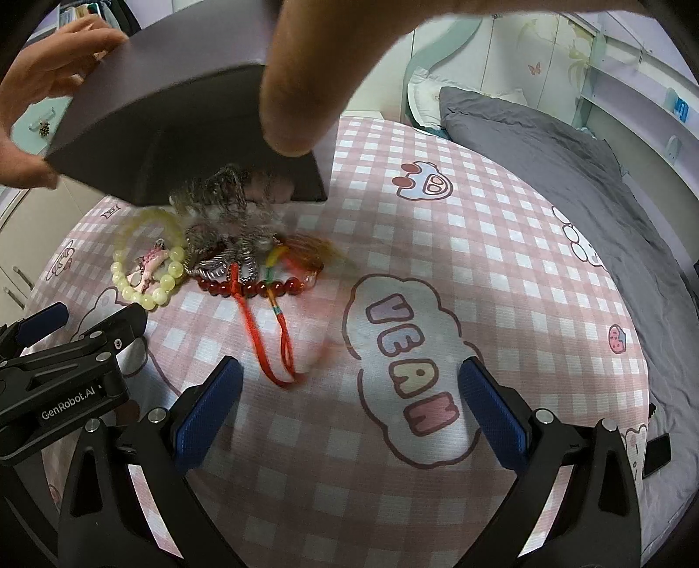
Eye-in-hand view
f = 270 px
[request] Taking 6.4 centimetres as the threshold, is the surface at x=208, y=327 beyond it from the camera?
[reply] Yes.
[request] How much larger is the depth of the surface at x=448, y=275 than that of the surface at x=259, y=361, in centimetres? Use a full sentence.
[reply] The difference in camera distance, the surface at x=448, y=275 minus the surface at x=259, y=361, is 3.0 centimetres.
[request] Tell me the distance between the camera and the surface at x=469, y=98. Use centimetres. Use a full sentence.
[reply] The z-distance from the camera to the surface at x=469, y=98 is 85.0 centimetres.
[request] For my depth test, please say which of the surface at x=502, y=201 and the surface at x=251, y=251 is the farther object. Use a full sentence.
[reply] Between the surface at x=502, y=201 and the surface at x=251, y=251, the one lying at greater depth is the surface at x=502, y=201.
[request] what's the real distance the surface at x=251, y=251 to the surface at x=469, y=98
Use centimetres. Use a full sentence.
[reply] The direct distance between the surface at x=251, y=251 and the surface at x=469, y=98 works out to 117.3 centimetres.
